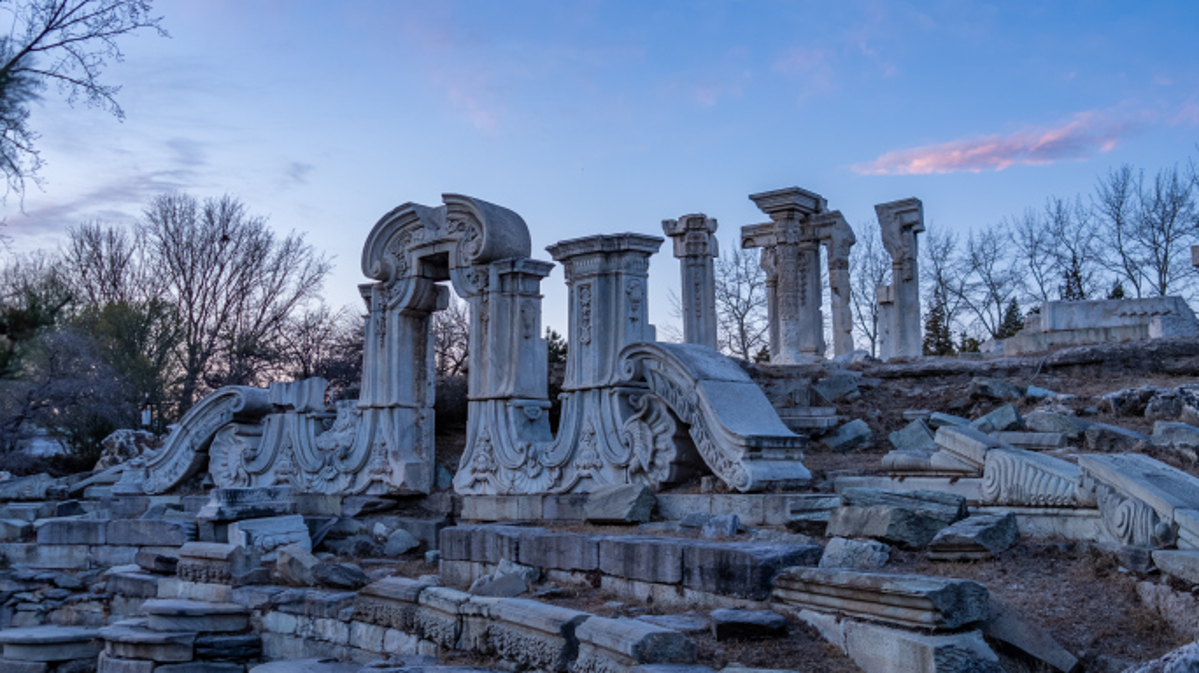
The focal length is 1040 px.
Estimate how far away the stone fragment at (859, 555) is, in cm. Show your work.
Edge pixels: (822, 552), (889, 555)
True size ≈ 37.0 cm
Apparent size = √((889 - 822)² + (555 - 552)²) = 67 px
Distance = focal length · true size / apparent size = 1040 · 37.0 / 67 = 574.3 cm
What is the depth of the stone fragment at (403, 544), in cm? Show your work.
Edge pixels: (384, 542), (420, 542)
True size ≈ 36.2 cm
Apparent size = 420 - 384 = 36 px
Distance = focal length · true size / apparent size = 1040 · 36.2 / 36 = 1045.8 cm
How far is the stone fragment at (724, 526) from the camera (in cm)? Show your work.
Edge pixels: (701, 531), (742, 526)
True size ≈ 27.9 cm
Apparent size = √((742 - 701)² + (531 - 526)²) = 41 px
Distance = focal length · true size / apparent size = 1040 · 27.9 / 41 = 707.7 cm
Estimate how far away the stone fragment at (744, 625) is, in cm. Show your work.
Edge pixels: (711, 625), (787, 621)
True size ≈ 37.2 cm
Apparent size = √((787 - 711)² + (625 - 621)²) = 76 px
Distance = focal length · true size / apparent size = 1040 · 37.2 / 76 = 509.1 cm
